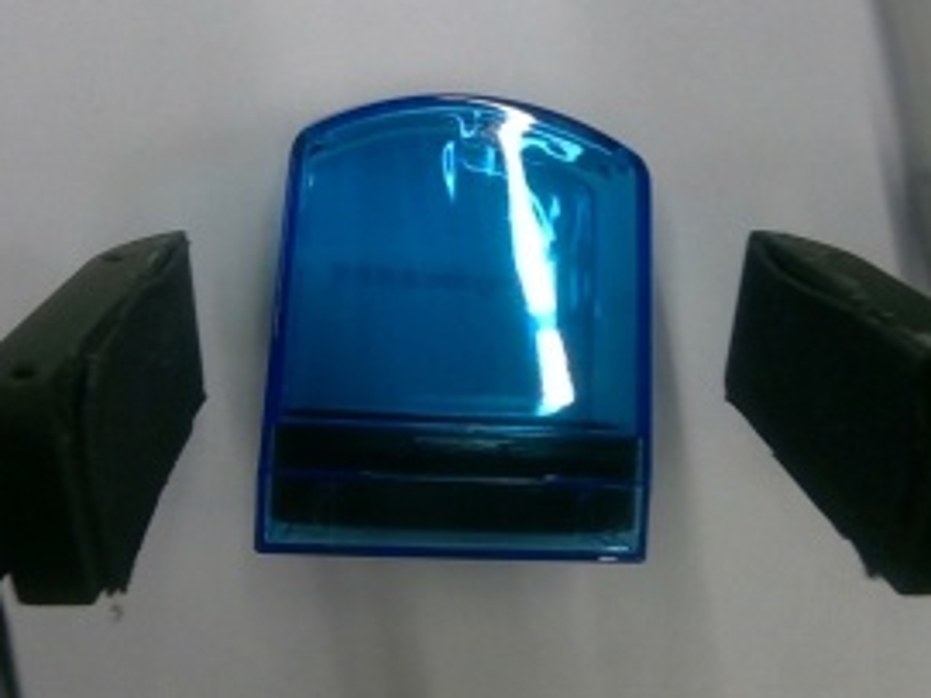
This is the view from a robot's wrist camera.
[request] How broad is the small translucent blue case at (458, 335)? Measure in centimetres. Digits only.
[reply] 4.9
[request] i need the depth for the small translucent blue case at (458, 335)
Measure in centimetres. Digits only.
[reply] 9.6
